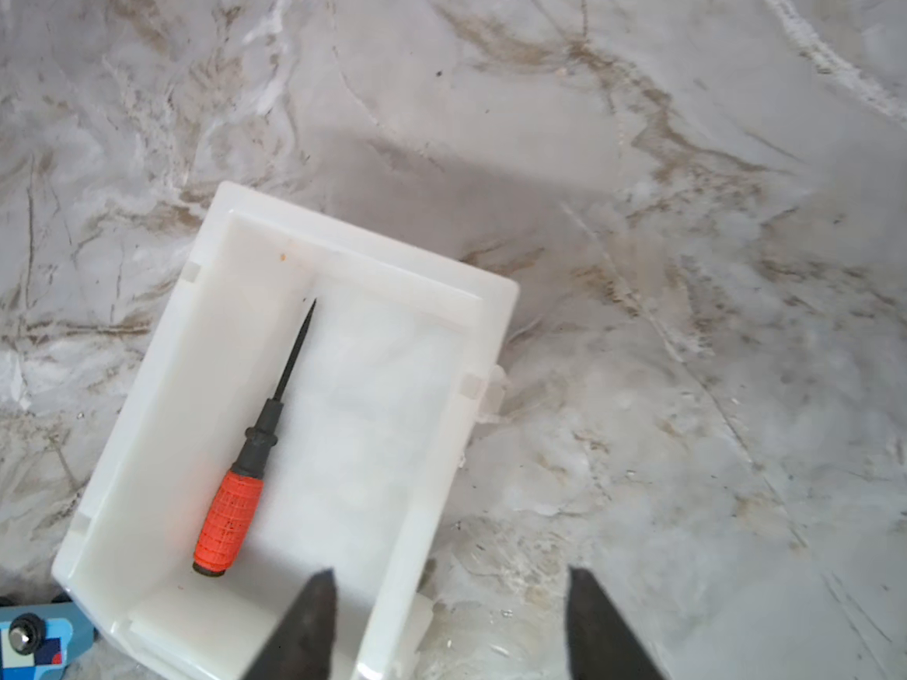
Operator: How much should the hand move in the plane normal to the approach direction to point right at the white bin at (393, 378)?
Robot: 1.2 in left / 2.1 in down
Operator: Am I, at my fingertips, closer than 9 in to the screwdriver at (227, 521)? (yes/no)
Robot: yes
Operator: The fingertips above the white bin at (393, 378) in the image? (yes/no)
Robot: no
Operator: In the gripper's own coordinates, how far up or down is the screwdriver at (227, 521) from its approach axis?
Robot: 3.8 in down
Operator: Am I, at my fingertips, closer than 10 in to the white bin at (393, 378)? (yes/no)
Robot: yes
